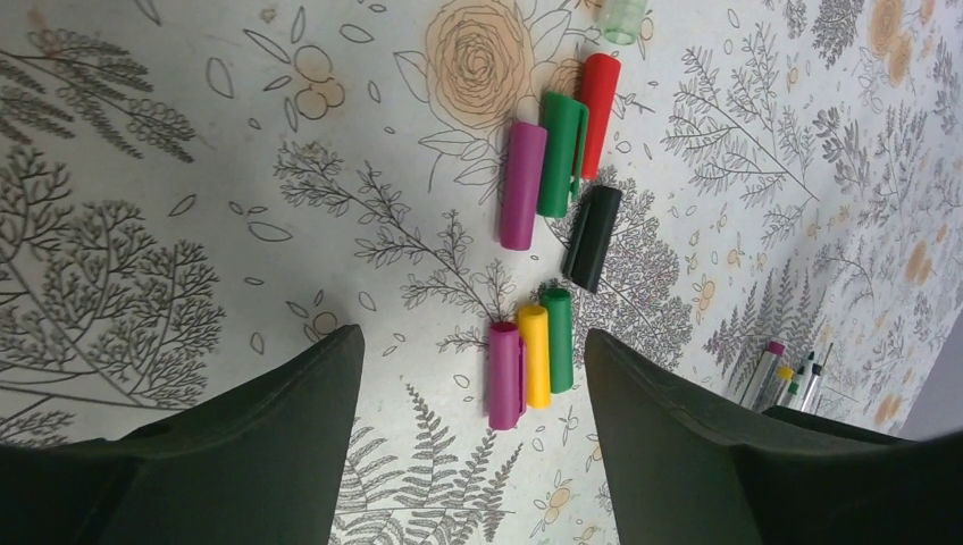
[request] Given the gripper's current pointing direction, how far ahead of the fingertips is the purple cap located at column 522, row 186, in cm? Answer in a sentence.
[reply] Moving straight along its axis, the tool tip reaches the level of the purple cap located at column 522, row 186 after 4.4 cm.
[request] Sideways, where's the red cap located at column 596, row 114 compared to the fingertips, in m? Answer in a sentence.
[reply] The lateral offset of the red cap located at column 596, row 114 from the gripper fingertips is 0.041 m to the right.
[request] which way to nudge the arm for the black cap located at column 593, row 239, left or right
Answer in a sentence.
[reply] With respect to the fingers, the black cap located at column 593, row 239 is located on the right.
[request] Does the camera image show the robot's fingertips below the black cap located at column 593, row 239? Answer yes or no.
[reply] Yes.
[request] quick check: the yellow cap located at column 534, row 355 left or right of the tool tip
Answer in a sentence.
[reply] In the photo, the yellow cap located at column 534, row 355 is found to the right of the gripper.
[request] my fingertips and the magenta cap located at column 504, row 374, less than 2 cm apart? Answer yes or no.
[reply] No
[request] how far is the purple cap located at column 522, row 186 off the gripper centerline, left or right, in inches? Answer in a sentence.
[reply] In the left-right direction, the purple cap located at column 522, row 186 is displaced from the claw by 0.6 in to the right.
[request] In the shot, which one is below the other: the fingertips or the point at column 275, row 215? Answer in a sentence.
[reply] The fingertips appear below the point at column 275, row 215 in the shot.
